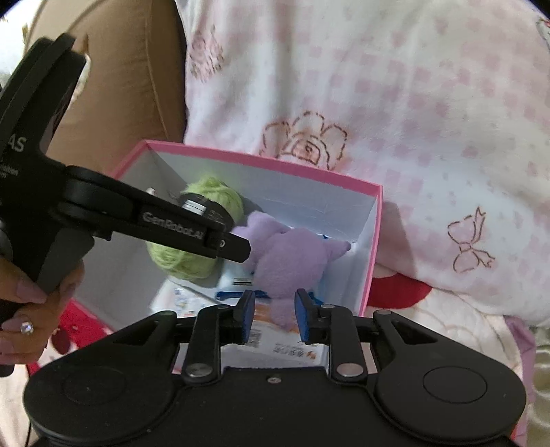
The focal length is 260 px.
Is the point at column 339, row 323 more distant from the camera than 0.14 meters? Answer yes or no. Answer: no
